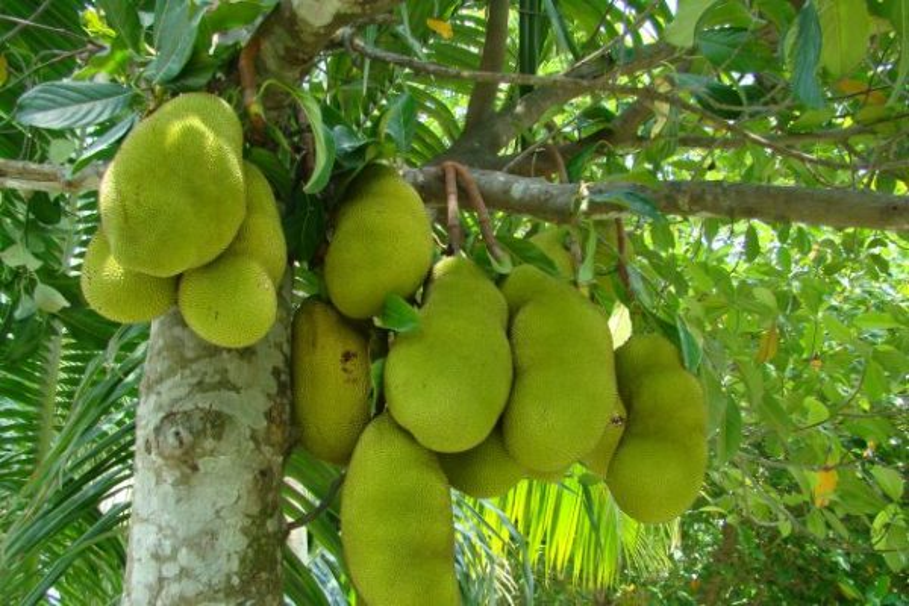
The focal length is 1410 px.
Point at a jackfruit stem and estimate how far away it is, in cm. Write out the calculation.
Position in the image: (481, 211)
Edge pixels: (456, 162), (502, 261)
Size in the image = sqrt((502 - 456)^2 + (261 - 162)^2) = 109 px
Physical size ≈ 21.8 cm
Distance from the camera = focal length * physical size / size in the image = 1410 * 21.8 / 109 = 282.0 cm
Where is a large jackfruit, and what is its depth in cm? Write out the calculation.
Position in the image: (556, 373)
Edge pixels: (553, 279), (559, 468)
Size in the image = sqrt((559 - 553)^2 + (468 - 279)^2) = 189 px
Physical size ≈ 34.9 cm
Distance from the camera = focal length * physical size / size in the image = 1410 * 34.9 / 189 = 260.4 cm
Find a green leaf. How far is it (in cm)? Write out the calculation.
Position in the image: (73, 103)
Edge pixels: (15, 109), (137, 97)
Size in the image = sqrt((137 - 15)^2 + (109 - 97)^2) = 123 px
Physical size ≈ 21.8 cm
Distance from the camera = focal length * physical size / size in the image = 1410 * 21.8 / 123 = 249.9 cm
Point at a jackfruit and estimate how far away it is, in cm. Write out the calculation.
Position in the image: (452, 361)
Edge pixels: (435, 450), (470, 261)
Size in the image = sqrt((470 - 435)^2 + (450 - 261)^2) = 192 px
Physical size ≈ 34.7 cm
Distance from the camera = focal length * physical size / size in the image = 1410 * 34.7 / 192 = 254.8 cm
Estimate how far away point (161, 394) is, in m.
2.47
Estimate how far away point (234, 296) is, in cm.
237.9
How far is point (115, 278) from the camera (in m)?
2.43
